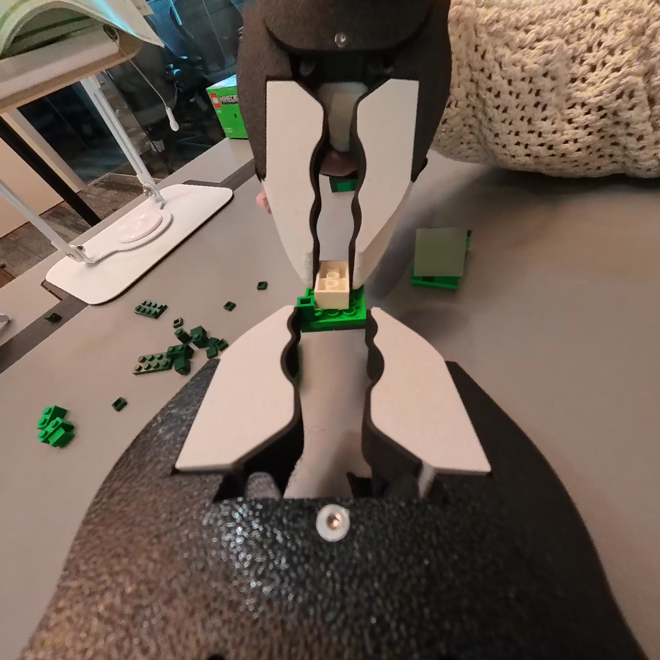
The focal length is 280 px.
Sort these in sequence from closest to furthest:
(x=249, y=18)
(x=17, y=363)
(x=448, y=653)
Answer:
(x=448, y=653), (x=249, y=18), (x=17, y=363)

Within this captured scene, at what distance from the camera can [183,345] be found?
0.708 ft

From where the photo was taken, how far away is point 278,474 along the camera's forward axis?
74 millimetres

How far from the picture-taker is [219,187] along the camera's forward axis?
15.66 inches

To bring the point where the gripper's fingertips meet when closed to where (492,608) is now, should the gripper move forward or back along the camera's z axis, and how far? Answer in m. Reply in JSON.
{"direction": "back", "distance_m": 0.103}

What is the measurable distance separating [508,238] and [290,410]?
0.232 metres

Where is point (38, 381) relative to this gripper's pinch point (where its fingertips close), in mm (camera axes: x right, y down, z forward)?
(-256, 54, 99)

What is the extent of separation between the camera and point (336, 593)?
42 millimetres

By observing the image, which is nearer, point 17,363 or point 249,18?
point 249,18

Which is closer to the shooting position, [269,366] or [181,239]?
[269,366]

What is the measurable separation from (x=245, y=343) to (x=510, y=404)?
0.141m

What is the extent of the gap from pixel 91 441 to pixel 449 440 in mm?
237

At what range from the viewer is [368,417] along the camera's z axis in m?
0.074

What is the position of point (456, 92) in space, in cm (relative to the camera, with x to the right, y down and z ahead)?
(8.7, -16.3, 19.0)

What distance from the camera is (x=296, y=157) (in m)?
0.128

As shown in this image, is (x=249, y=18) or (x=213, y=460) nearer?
(x=213, y=460)

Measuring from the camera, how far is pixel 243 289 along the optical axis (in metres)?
0.257

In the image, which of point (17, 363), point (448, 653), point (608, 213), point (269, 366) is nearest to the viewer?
point (448, 653)

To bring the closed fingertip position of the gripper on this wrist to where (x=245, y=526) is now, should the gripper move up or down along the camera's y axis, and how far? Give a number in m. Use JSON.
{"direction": "down", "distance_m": 0.044}

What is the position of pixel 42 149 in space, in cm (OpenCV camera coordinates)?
(-261.6, -164.0, 252.0)

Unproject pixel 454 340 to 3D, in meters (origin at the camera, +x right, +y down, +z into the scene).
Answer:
(0.080, 0.007, 0.178)

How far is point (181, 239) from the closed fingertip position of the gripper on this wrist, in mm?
277

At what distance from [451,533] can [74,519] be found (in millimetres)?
219

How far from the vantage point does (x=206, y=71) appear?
2.667 m

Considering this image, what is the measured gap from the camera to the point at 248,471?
64 millimetres

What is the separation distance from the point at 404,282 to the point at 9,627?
0.297 meters

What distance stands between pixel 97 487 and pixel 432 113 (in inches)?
10.85
